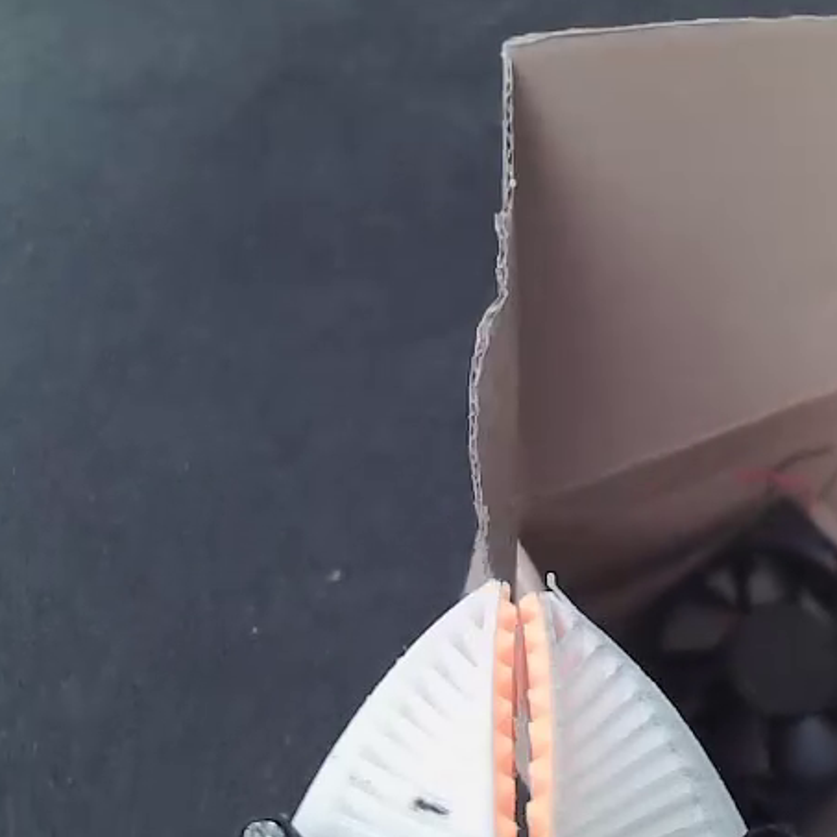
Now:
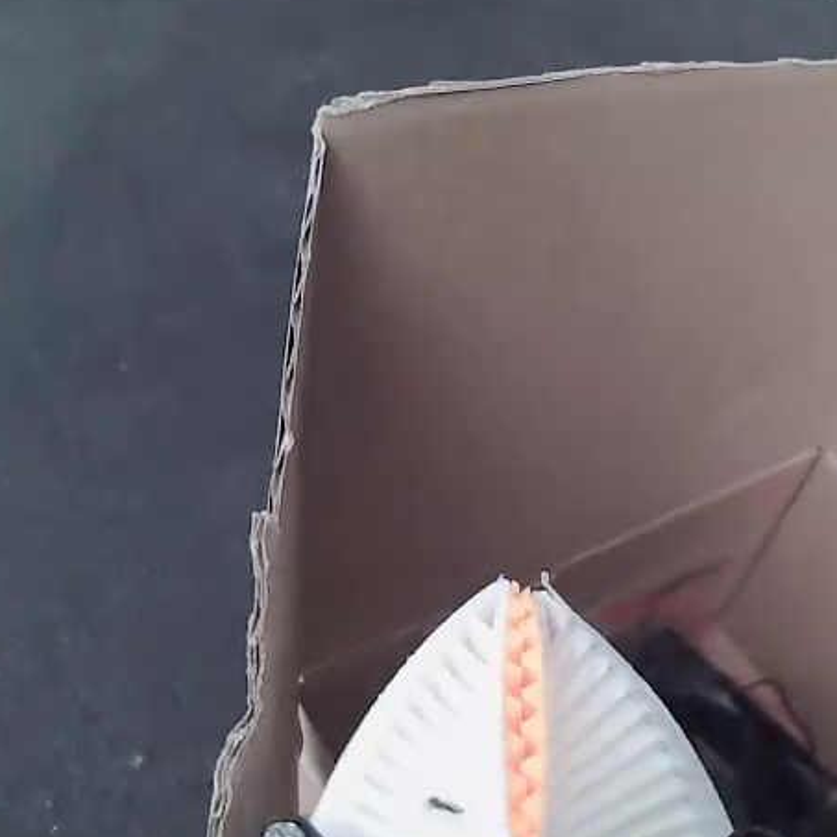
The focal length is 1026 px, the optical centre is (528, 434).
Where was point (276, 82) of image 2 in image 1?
[459, 25]
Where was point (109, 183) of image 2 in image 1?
[312, 103]
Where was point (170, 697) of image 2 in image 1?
[367, 525]
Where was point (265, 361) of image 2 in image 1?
[456, 260]
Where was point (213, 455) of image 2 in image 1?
[411, 334]
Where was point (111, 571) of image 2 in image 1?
[320, 422]
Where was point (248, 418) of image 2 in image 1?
[441, 306]
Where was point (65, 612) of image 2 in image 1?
[277, 453]
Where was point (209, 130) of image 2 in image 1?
[401, 63]
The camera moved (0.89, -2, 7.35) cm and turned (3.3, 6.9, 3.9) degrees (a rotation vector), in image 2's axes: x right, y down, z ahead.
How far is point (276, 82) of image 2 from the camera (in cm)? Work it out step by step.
Match in image 1: (459, 25)
Lens distortion: too large to triangulate
Depth ≈ 51.4 cm
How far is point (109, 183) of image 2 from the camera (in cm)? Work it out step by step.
Match in image 1: (312, 103)
Lens distortion: too large to triangulate
Depth ≈ 43.0 cm
